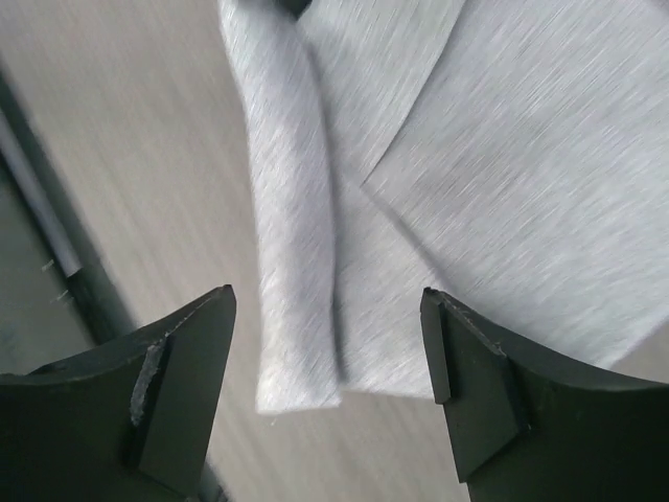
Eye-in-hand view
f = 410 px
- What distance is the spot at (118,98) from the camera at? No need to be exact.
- The camera is 248 millimetres from the spot at (118,98).
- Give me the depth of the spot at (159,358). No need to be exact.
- I'd estimate 88 millimetres.
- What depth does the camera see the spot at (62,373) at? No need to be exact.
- Around 69 millimetres.
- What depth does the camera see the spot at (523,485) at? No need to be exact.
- It's about 77 millimetres away.
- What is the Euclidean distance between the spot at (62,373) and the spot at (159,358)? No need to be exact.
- It comes to 21 millimetres.
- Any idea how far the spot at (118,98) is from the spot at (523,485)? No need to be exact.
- 276 millimetres or so.
